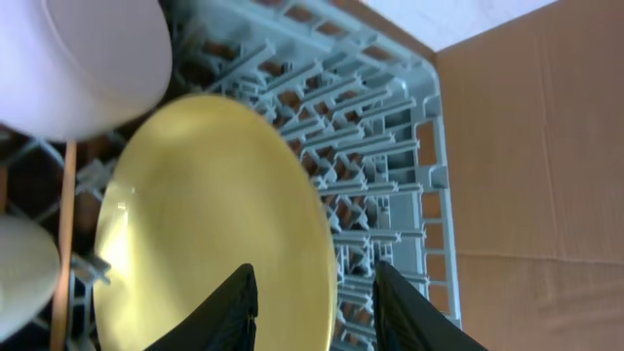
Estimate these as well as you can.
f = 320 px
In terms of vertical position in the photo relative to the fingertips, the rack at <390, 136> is further up.
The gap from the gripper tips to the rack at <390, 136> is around 12.7 in.
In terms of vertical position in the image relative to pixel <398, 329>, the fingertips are further up.
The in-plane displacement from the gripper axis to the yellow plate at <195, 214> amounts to 2.7 in left and 1.1 in down.
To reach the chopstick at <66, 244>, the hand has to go left.
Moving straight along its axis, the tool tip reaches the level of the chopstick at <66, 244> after 3.6 in.
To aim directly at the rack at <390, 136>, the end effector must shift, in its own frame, down.
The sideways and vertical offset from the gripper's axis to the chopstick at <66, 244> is 6.2 in left and 2.1 in down.
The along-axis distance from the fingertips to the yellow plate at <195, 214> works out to 3.5 in.
